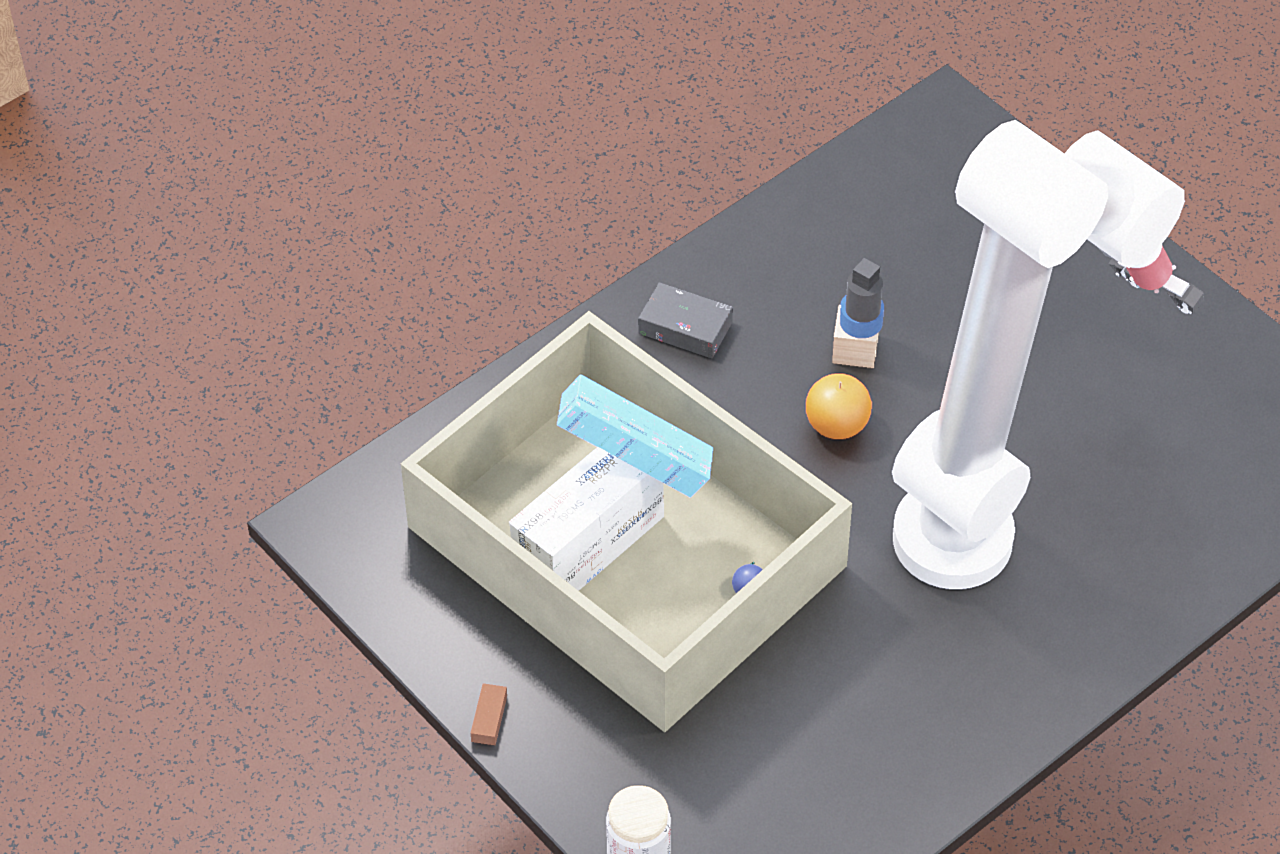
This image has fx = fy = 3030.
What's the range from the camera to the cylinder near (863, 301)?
About 3.49 m

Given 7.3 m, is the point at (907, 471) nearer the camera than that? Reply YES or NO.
YES

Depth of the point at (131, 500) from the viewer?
About 4.33 m

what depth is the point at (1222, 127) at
About 4.76 m

